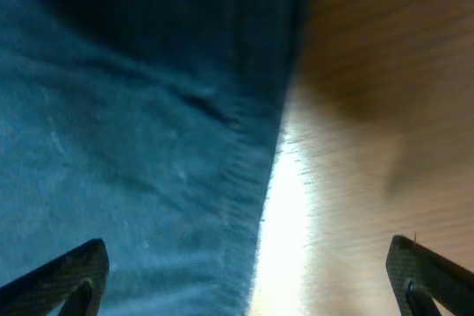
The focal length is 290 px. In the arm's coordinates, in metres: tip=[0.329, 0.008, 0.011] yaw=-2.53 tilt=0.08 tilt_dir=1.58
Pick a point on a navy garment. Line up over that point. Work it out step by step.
Navy garment: pixel (125, 92)
Going straight down, the gripper lands at: (247, 213)
Gap right in the image ≈ -0.040 m
Gap up in the image ≈ 0.050 m
Image right, in the arm's axes = (cos(yaw), sin(yaw)) = (cos(-2.53), sin(-2.53)) = (-0.819, -0.574)
Image up, in the arm's axes = (-sin(yaw), cos(yaw)) = (0.574, -0.819)
Move = gap right × image right + gap up × image up = -0.040 × (-0.819, -0.574) + 0.050 × (0.574, -0.819) = (0.061, -0.018) m
Goal = tip + move = (0.329, 0.008) + (0.061, -0.018) = (0.390, -0.010) m
Length of the move = √(0.061² + (-0.018)²) = 0.064 m
Lined up before moving (within 0.02 m)? 0.064 ≥ 0.02, so no
